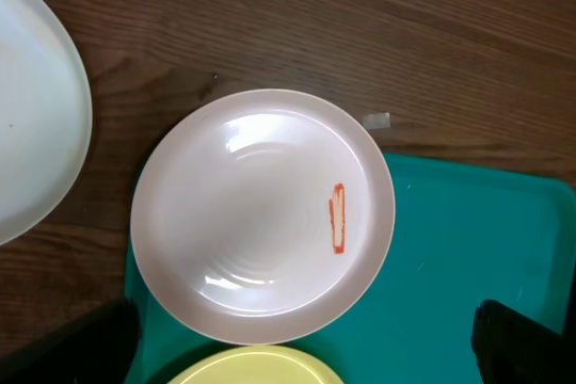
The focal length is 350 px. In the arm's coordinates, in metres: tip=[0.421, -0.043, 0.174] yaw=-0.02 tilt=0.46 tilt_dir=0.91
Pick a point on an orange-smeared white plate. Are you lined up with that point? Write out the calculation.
Orange-smeared white plate: pixel (262, 203)
Spot straight below the gripper: (241, 218)
Gap right in the image: about 0.016 m
Gap up in the image: about 0.011 m
Image right, in the arm's axes = (cos(yaw), sin(yaw)) = (cos(-0.02), sin(-0.02)) = (1.000, -0.020)
Image up, in the arm's axes = (-sin(yaw), cos(yaw)) = (0.020, 1.000)
Move = gap right * image right + gap up * image up = 0.016 * (1.000, -0.020) + 0.011 * (0.020, 1.000) = (0.016, 0.011) m
Goal = tip + move = (0.421, -0.043) + (0.016, 0.011) = (0.437, -0.032) m
Distance to move = sqrt(0.016^2 + 0.011^2) = 0.019 m
Lined up (within 0.02 m)? 0.019 < 0.02, so yes
